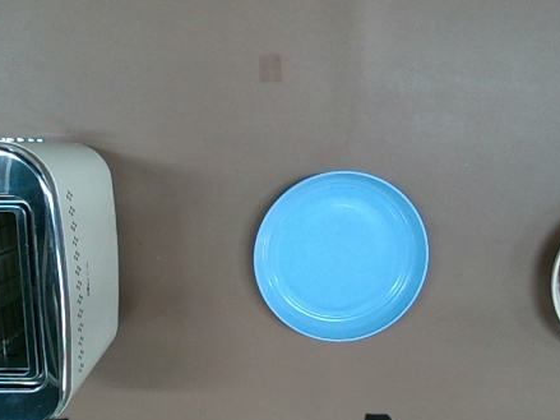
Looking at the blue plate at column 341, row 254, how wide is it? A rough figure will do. Roughly 202 mm
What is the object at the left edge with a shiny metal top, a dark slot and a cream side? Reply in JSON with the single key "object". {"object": "toaster"}
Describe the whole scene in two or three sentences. A round blue plate lies on a plain brownish-grey surface. At the left edge is part of a toaster with a cream side and a shiny metal top. A sliver of a pale, rounded object shows at the right edge, and a small dark shape pokes in at the bottom.
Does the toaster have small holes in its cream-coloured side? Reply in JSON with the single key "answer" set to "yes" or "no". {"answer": "yes"}
